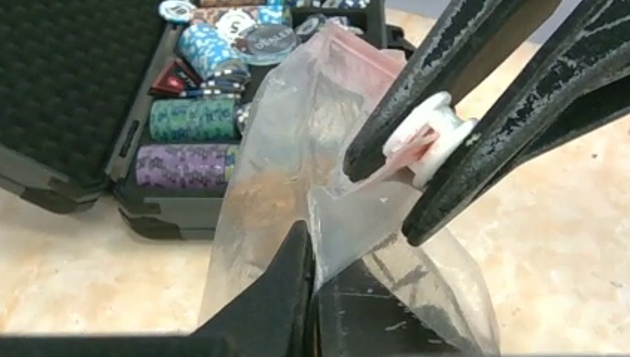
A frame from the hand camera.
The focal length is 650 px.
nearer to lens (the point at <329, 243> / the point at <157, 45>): The point at <329, 243>
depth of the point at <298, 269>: 11 cm
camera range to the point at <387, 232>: 12 cm
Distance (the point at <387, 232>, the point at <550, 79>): 4 cm
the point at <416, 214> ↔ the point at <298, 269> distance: 2 cm
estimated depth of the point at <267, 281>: 11 cm
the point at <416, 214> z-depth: 12 cm
